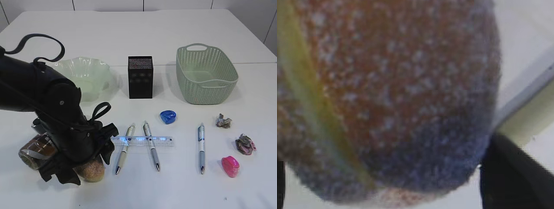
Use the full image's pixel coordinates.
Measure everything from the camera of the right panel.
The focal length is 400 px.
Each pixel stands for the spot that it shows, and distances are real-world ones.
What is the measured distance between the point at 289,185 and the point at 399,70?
9.9cm

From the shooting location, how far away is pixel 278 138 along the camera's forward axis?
0.291 feet

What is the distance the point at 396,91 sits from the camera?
8.5 centimetres

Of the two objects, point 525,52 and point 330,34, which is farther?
point 525,52

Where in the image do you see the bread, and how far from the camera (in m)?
(359, 29), 0.079 m

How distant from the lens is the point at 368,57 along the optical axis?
3.19 inches

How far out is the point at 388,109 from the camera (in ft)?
0.285

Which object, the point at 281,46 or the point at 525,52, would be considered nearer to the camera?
the point at 281,46

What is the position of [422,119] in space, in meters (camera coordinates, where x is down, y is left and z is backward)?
(0.003, -0.002, -0.090)

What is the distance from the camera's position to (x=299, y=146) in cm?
9.0

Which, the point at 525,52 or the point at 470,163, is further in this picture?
the point at 525,52

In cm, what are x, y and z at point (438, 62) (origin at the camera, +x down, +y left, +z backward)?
(-0.9, -0.5, -8.5)

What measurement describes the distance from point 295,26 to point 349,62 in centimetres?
1.3

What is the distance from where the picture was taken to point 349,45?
0.079 meters

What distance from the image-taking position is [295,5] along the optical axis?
0.252ft

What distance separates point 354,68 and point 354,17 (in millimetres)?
11

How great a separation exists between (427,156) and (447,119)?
0.010 m

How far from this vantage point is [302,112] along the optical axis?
0.283 ft
